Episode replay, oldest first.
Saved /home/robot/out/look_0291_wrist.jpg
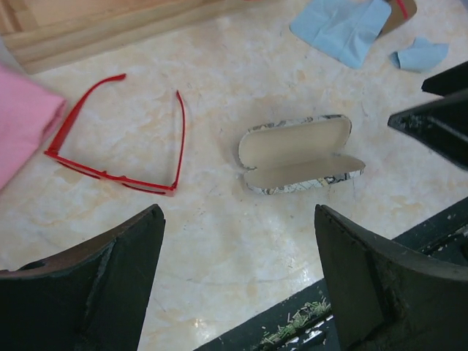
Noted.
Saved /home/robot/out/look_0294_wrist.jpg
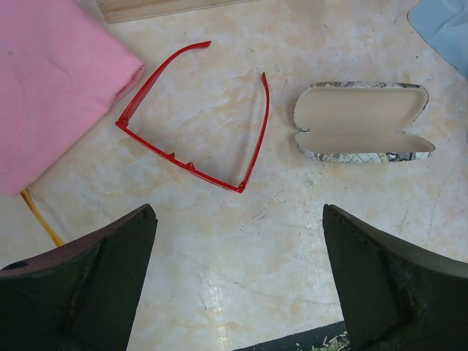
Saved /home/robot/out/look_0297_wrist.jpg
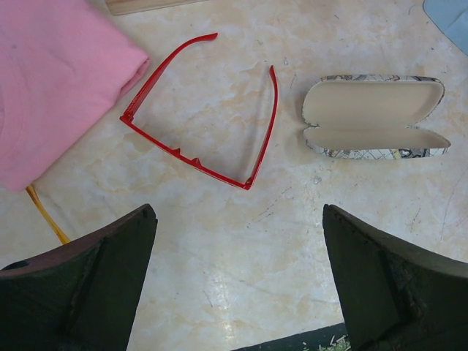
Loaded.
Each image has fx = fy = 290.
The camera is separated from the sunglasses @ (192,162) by 11.0 inches.
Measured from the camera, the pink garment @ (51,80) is 11.3 inches away.
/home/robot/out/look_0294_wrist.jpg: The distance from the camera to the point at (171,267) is 12.2 inches.
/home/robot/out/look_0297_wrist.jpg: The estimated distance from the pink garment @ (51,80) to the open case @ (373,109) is 13.9 inches.
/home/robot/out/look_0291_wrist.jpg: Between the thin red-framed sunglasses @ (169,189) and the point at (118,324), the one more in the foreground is the point at (118,324).
